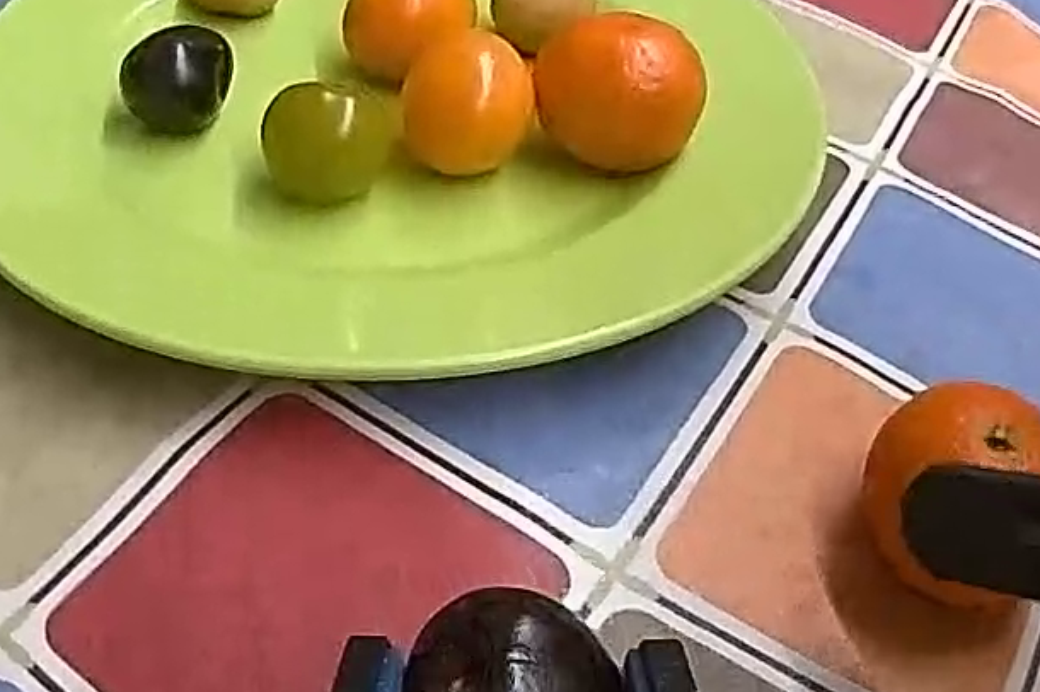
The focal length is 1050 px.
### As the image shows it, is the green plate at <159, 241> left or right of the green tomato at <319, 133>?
Left.

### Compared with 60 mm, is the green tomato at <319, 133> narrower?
Yes.

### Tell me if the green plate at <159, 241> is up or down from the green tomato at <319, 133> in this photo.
Down.

